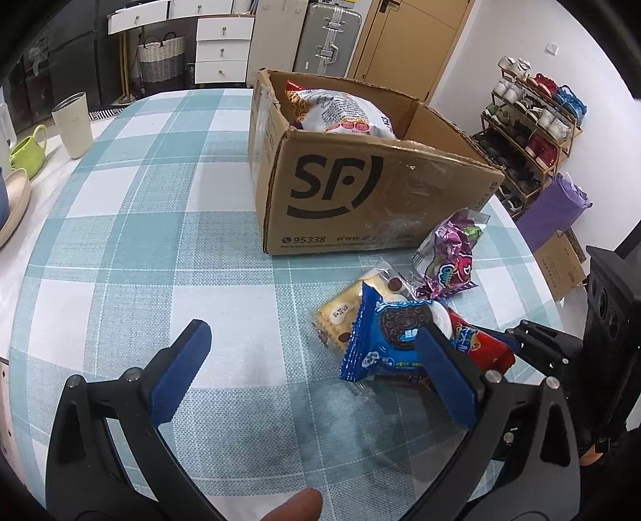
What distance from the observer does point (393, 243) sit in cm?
26.8

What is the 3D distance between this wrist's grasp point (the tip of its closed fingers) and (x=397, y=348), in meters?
0.071

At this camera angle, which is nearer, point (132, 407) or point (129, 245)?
point (132, 407)

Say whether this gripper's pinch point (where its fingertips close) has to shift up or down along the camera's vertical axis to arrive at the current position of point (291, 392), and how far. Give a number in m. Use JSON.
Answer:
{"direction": "down", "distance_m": 0.079}

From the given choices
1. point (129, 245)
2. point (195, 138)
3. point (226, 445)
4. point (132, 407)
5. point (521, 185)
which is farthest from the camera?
point (521, 185)

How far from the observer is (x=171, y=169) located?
28.9 cm

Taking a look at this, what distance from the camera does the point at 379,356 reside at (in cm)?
15.9

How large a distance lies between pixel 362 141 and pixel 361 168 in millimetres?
22

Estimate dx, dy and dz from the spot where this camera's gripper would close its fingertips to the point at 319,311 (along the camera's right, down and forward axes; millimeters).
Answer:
(5, 17, 75)

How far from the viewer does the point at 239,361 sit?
180 mm

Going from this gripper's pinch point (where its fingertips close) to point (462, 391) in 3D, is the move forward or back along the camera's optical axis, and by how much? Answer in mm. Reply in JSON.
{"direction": "back", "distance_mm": 67}

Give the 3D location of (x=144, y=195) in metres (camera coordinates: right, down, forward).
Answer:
(-0.216, -0.071, 0.254)

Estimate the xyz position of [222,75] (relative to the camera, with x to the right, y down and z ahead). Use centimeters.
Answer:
(-71.5, -137.3, 147.1)

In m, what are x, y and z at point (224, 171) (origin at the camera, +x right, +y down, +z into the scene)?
(-0.121, -0.108, 0.306)

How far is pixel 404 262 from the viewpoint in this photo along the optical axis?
0.914ft

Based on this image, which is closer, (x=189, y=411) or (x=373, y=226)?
(x=189, y=411)

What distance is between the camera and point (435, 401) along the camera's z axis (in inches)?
7.38

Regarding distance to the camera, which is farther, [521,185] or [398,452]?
[521,185]

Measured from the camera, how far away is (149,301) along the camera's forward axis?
0.188 metres

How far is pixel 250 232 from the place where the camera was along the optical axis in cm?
25.9

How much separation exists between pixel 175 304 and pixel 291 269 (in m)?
0.117

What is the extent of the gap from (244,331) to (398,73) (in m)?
3.295

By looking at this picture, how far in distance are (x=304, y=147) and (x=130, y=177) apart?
0.926 ft

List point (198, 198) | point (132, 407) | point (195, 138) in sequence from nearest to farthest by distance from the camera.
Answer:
point (132, 407) < point (198, 198) < point (195, 138)

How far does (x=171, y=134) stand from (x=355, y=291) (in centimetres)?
38.8

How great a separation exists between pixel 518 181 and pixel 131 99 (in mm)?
3516

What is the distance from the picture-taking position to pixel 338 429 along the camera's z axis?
16.2cm
